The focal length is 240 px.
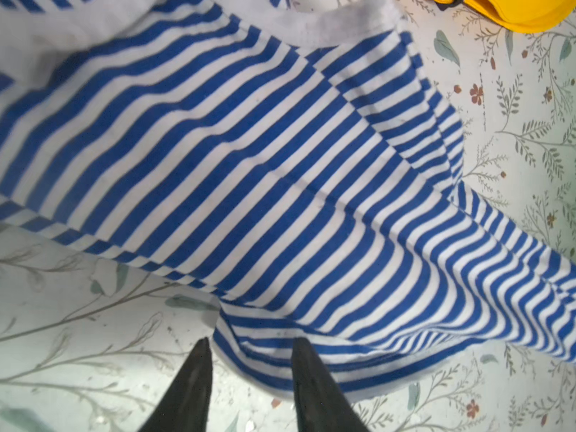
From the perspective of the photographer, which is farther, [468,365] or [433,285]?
[468,365]

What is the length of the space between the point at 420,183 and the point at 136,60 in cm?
14.9

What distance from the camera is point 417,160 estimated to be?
154 mm

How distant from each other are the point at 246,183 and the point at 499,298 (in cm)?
17.6

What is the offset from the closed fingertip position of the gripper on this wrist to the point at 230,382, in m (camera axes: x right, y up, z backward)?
(-0.019, -0.031, -0.027)

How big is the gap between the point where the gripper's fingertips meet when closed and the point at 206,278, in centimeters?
3.5

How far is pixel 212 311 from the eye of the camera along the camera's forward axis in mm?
119

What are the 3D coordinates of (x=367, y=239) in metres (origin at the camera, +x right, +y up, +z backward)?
(0.037, -0.010, -0.119)

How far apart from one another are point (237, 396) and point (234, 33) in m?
0.169

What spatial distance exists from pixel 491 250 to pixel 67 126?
8.83 inches

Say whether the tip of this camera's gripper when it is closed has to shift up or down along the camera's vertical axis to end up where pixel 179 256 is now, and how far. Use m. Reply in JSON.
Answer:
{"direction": "up", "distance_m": 0.034}

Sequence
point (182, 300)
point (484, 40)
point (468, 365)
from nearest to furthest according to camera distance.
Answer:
1. point (182, 300)
2. point (468, 365)
3. point (484, 40)

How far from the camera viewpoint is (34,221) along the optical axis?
85 mm

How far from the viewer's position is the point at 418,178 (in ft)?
0.471

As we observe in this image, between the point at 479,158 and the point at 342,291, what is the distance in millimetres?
172

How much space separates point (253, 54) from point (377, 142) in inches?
3.00

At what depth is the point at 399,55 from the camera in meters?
0.128

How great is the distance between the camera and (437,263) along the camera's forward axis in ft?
0.479

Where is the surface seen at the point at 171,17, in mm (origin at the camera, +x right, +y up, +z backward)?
(-51, 81, -99)

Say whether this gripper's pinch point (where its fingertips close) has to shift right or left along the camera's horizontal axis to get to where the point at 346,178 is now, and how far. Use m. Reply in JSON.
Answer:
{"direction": "right", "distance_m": 0.040}

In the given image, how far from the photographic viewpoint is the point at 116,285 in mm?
102

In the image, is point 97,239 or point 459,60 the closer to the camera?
point 97,239

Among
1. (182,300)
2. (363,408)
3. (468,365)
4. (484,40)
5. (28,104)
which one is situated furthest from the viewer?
(484,40)

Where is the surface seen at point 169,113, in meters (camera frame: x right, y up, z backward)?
(-0.047, 0.038, -0.090)

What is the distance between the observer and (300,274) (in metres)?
0.109

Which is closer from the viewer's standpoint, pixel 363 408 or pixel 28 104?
pixel 28 104

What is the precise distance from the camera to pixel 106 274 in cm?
10.1
